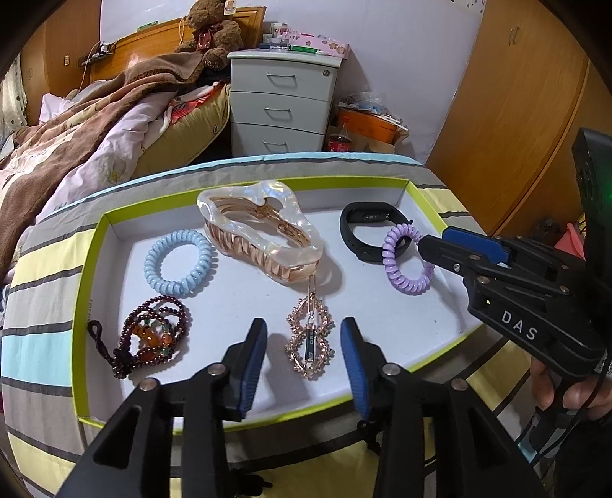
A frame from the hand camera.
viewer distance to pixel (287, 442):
10.1 centimeters
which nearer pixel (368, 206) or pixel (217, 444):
Pixel (217, 444)
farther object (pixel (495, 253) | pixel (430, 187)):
Pixel (430, 187)
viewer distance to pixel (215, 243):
15.9 centimeters
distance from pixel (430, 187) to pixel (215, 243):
27.0 centimeters
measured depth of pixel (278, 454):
9.6 centimeters
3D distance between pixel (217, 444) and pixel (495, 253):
18.9 centimeters
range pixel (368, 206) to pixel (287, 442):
18.3 centimeters
